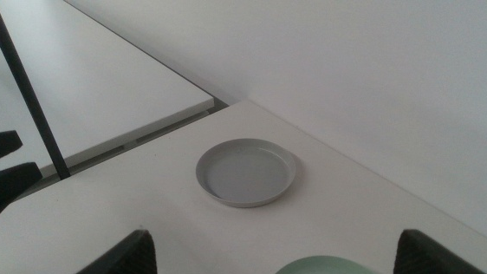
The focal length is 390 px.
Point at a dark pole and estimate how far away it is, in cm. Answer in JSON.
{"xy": [26, 91], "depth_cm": 60.7}
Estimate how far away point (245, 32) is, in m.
0.85
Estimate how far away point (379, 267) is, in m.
0.57
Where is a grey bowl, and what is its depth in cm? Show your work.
Pixel: (244, 172)
Edge pixels: (196, 173), (296, 173)
Span in the image = 296 - 196 = 100 px
Actual span ≈ 18.4 cm
Distance from the camera = focal length × actual span / span in the image = 390 × 18.4 / 100 = 71.8 cm
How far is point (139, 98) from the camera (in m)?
0.94
